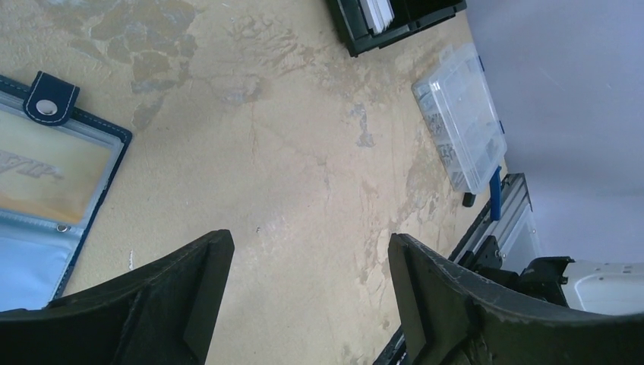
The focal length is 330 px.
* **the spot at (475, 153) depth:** 503 millimeters.
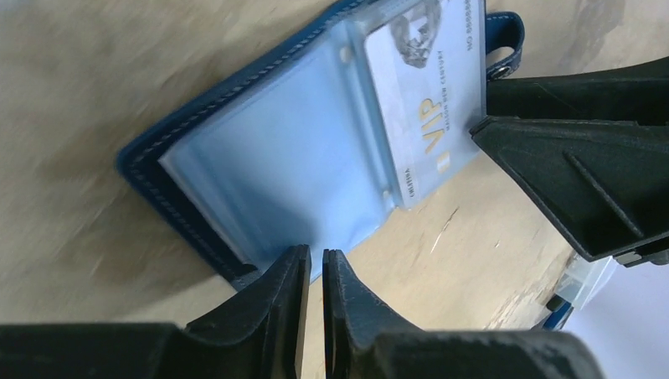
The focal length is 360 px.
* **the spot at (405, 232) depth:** 210 millimeters.
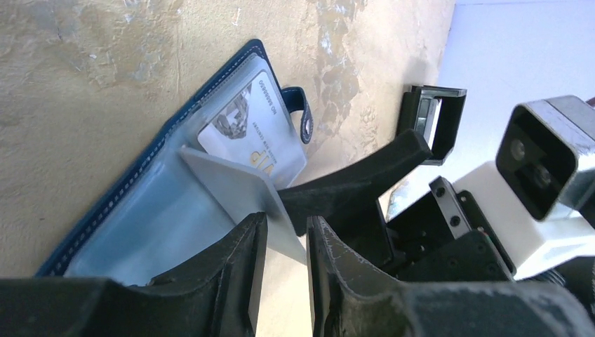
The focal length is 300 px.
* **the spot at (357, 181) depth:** 181 millimeters.
